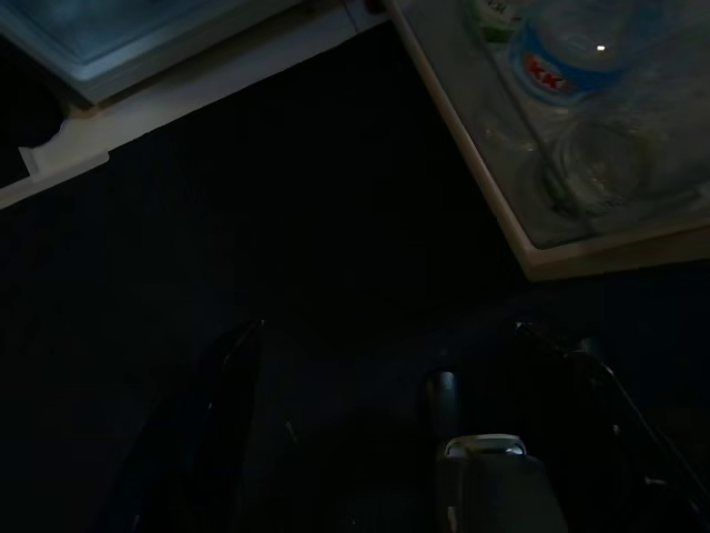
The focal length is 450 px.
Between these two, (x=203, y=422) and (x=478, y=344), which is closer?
(x=203, y=422)

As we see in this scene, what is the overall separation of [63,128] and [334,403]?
1.827 feet

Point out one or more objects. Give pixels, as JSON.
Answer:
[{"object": "blue-labelled bottle", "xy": [566, 56]}]

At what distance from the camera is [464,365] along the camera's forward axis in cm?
61.4

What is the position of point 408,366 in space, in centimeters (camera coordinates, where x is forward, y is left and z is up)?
(61.8, -6.8, -13.8)

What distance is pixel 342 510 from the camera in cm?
60.0

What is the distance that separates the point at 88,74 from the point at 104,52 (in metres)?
0.037

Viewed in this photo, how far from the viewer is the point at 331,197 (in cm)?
65.0

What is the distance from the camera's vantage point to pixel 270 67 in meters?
0.678

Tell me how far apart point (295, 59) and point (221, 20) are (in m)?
0.114

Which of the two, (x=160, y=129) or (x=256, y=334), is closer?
(x=256, y=334)

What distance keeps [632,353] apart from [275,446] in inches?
19.60

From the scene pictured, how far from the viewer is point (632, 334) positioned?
60.9cm

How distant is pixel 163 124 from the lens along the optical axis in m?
0.666

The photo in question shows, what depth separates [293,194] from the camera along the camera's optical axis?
0.652 m

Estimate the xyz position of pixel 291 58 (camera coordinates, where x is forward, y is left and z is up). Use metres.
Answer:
(0.679, 0.101, 0.311)

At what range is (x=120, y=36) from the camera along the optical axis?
0.591m

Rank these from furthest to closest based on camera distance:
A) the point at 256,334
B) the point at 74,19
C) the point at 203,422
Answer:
1. the point at 74,19
2. the point at 256,334
3. the point at 203,422
